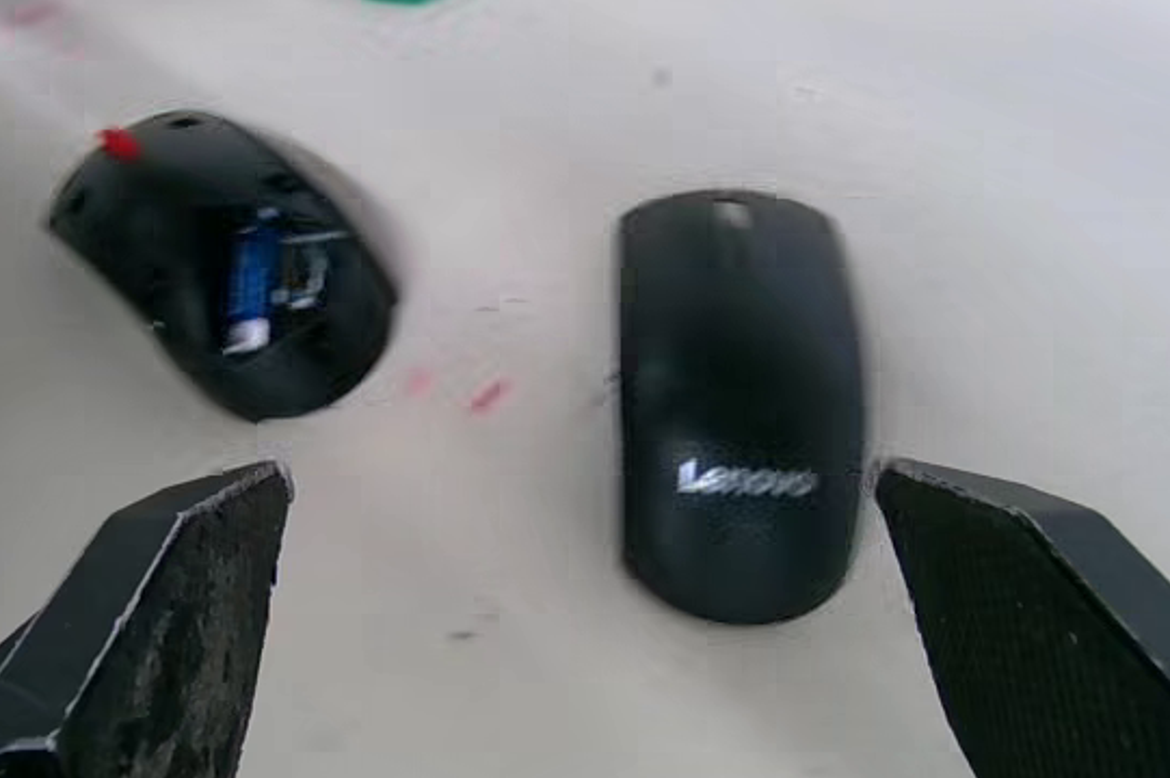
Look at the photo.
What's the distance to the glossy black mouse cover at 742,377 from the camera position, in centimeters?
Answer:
18.5 cm
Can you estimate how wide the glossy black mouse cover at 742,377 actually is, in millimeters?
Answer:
54 mm
